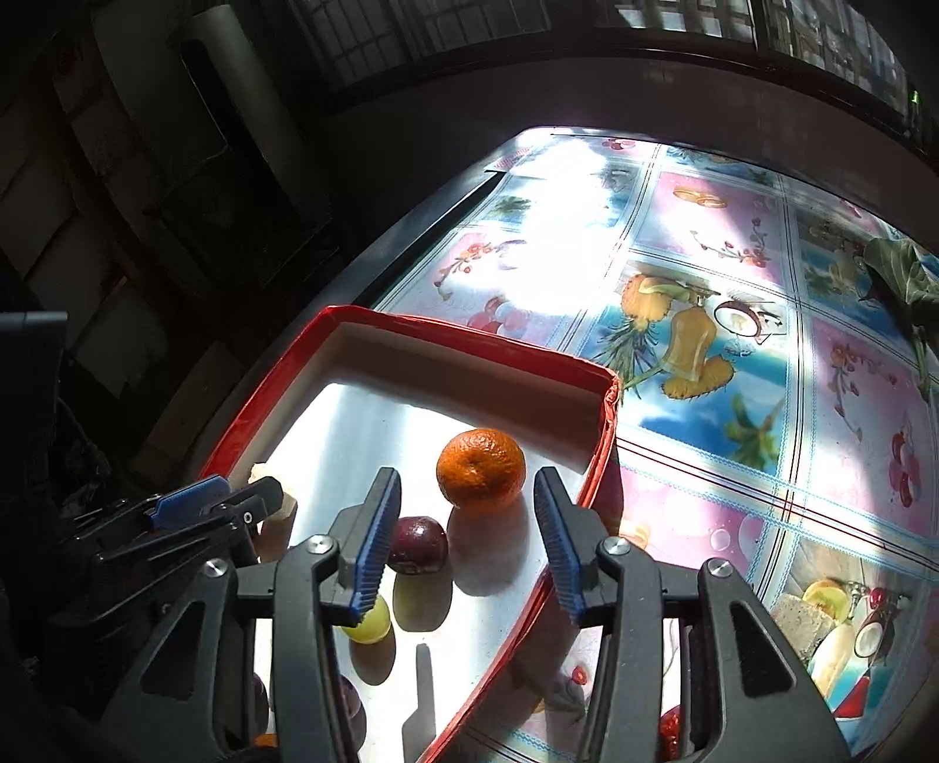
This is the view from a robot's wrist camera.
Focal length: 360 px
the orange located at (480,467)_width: 35 mm
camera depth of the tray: 216 mm
